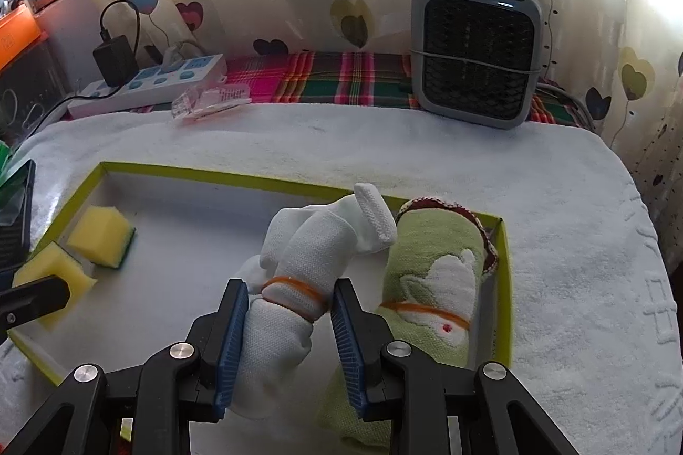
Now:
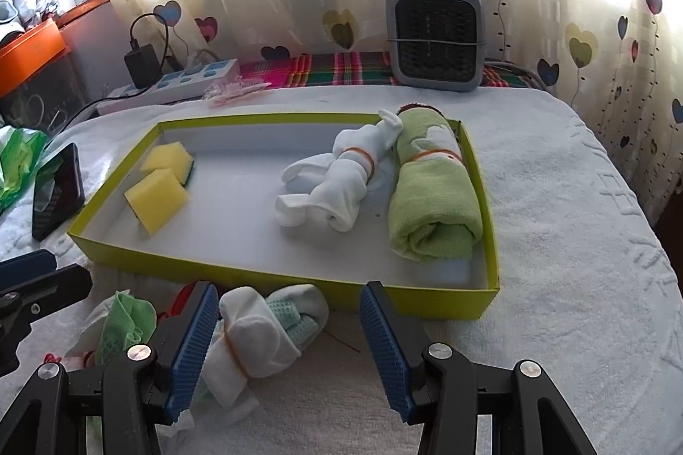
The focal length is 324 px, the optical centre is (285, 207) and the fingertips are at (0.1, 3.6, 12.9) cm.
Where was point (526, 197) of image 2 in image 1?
[560, 329]
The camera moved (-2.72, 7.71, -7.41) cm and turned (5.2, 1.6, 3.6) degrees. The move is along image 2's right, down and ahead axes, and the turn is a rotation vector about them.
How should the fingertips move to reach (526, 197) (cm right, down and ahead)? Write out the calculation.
In image 1: (560, 329)
Lens distortion: too large to triangulate
Depth by eye ≈ 19.4 cm
Right of the camera ≈ 18.1 cm
Down from the camera ≈ -0.7 cm
From the fingertips = (right, down, depth) - fingertips = (18.1, -0.7, 19.4) - (0.1, 3.6, 12.9) = (18.0, -4.3, 6.5) cm
Between the fingers? no
